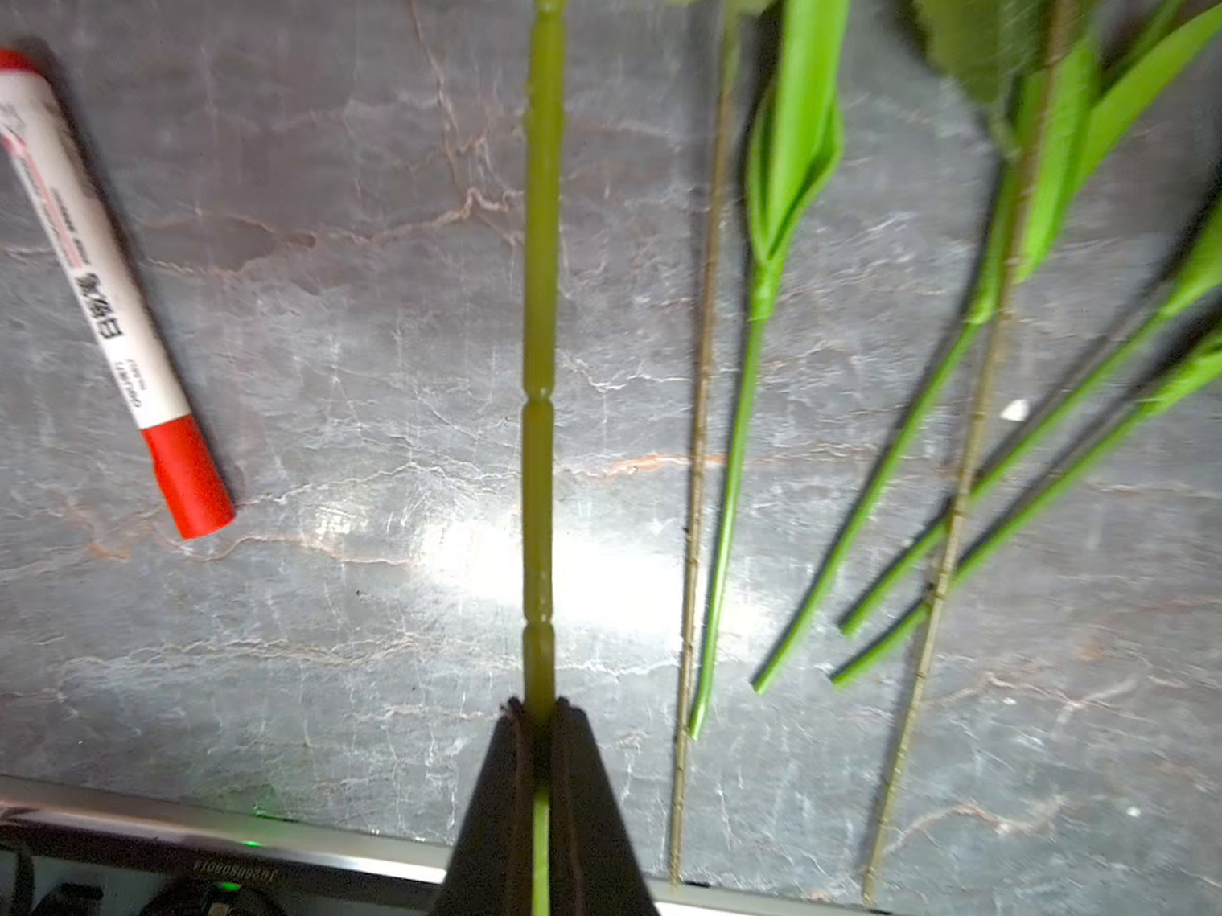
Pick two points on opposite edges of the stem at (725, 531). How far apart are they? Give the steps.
Physical span: about 16.5 cm
Endpoints: (695, 737), (757, 319)
Apparent span = sqrt((757 - 695)^2 + (737 - 319)^2) = 423 px
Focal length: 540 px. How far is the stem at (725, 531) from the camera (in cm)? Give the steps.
Distance from the camera = focal length * physical span / apparent span = 540 * 16.5 / 423 = 21.1 cm
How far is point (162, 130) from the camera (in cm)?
17.1
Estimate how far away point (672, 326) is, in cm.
19.6
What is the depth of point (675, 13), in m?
0.173
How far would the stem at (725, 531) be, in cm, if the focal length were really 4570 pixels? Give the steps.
Distance from the camera = focal length * physical span / apparent span = 4570 * 16.5 / 423 = 178.3 cm
